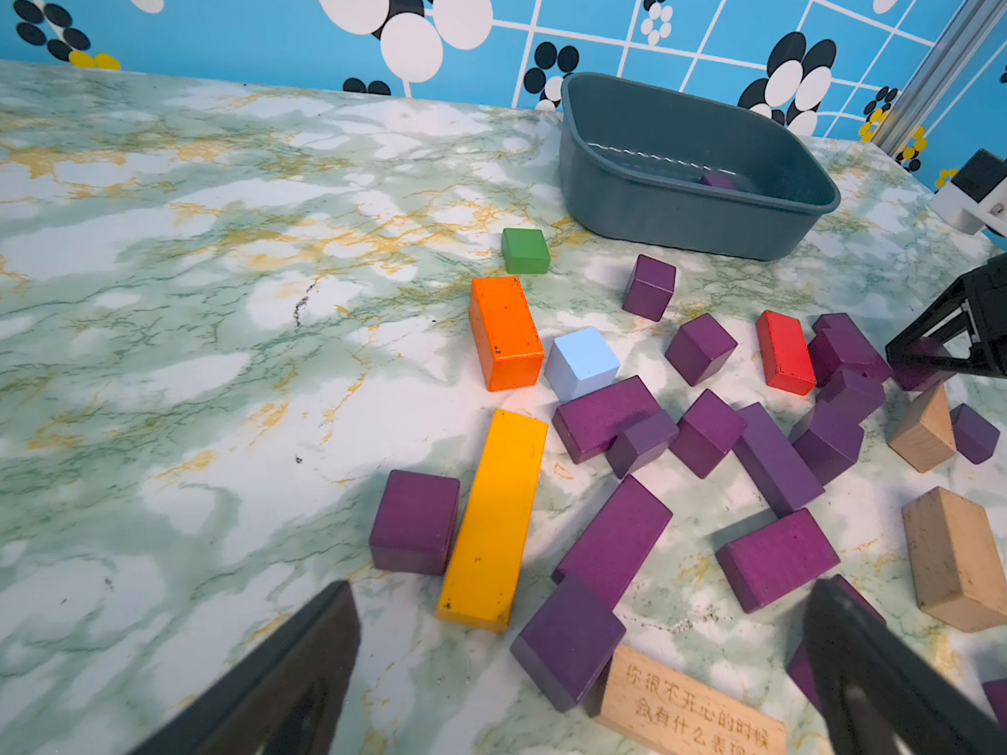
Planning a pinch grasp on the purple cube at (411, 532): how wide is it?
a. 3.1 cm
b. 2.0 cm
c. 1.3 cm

a.

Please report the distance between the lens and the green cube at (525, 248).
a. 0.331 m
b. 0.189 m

a.

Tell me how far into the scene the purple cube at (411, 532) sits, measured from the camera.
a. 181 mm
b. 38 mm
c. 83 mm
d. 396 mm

a.

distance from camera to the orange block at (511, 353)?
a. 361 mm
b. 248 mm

b.

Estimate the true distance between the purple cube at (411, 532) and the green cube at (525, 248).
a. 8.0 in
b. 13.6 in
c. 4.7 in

a.

